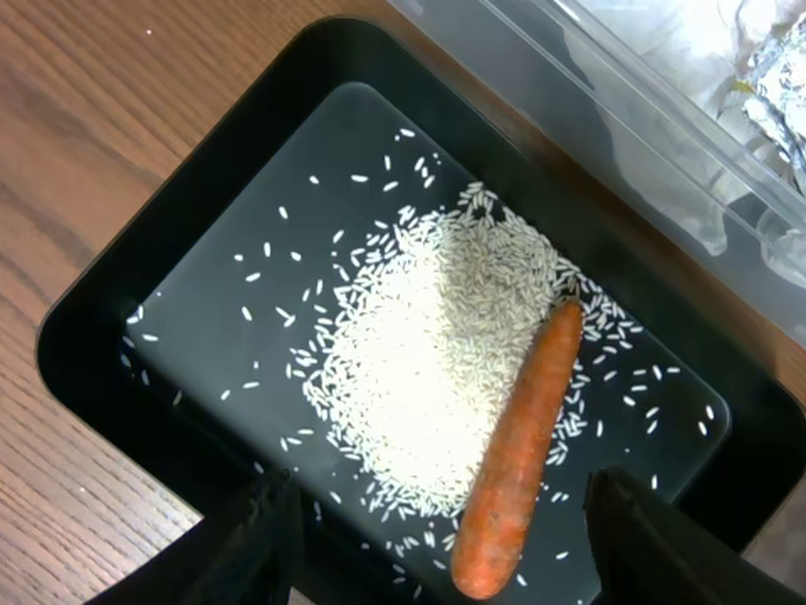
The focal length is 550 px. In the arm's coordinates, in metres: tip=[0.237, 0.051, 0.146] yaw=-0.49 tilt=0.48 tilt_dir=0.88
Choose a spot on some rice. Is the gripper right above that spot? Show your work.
Rice: at (420, 387)
Where the gripper would land: (400, 382)
Error right in the picture ≈ 0.009 m
Error up in the picture ≈ -0.002 m
Picture right, in the arm's axes = (cos(yaw), sin(yaw)) = (cos(-0.49), sin(-0.49)) = (0.882, -0.471)
Picture up, in the arm's axes = (-sin(yaw), cos(yaw)) = (0.471, 0.882)
Move = error right × picture right + error up × picture up = 0.009 × (0.882, -0.471) + (-0.002) × (0.471, 0.882) = (0.007, -0.006) m
Target = tip + move = (0.237, 0.051) + (0.007, -0.006) = (0.244, 0.045) m
Distance to move = √(0.007² + (-0.006)²) = 0.009 m
Lined up (within 0.02 m)? 0.009 < 0.02, so yes
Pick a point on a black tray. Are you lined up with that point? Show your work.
Black tray: at (118, 320)
Where the gripper would land: (400, 382)
Error right in the picture ≈ -0.123 m
Error up in the picture ≈ 0.027 m
Picture right, in the arm's axes = (cos(yaw), sin(yaw)) = (cos(-0.49), sin(-0.49)) = (0.882, -0.471)
Picture up, in the arm's axes = (-sin(yaw), cos(yaw)) = (0.471, 0.882)
Move = error right × picture right + error up × picture up = -0.123 × (0.882, -0.471) + 0.027 × (0.471, 0.882) = (-0.096, 0.082) m
Target = tip + move = (0.237, 0.051) + (-0.096, 0.082) = (0.141, 0.133) m
Distance to move = √((-0.096)² + 0.082²) = 0.126 m
Lined up (within 0.02 m)? 0.126 ≥ 0.02, so no
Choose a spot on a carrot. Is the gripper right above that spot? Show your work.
Carrot: at (518, 444)
Where the gripper would land: (400, 382)
Error right in the picture ≈ 0.048 m
Error up in the picture ≈ -0.023 m
Picture right, in the arm's axes = (cos(yaw), sin(yaw)) = (cos(-0.49), sin(-0.49)) = (0.882, -0.471)
Picture up, in the arm's axes = (-sin(yaw), cos(yaw)) = (0.471, 0.882)
Move = error right × picture right + error up × picture up = 0.048 × (0.882, -0.471) + (-0.023) × (0.471, 0.882) = (0.032, -0.043) m
Target = tip + move = (0.237, 0.051) + (0.032, -0.043) = (0.269, 0.008) m
Distance to move = √(0.032² + (-0.043)²) = 0.054 m
Lined up (within 0.02 m)? 0.054 ≥ 0.02, so no
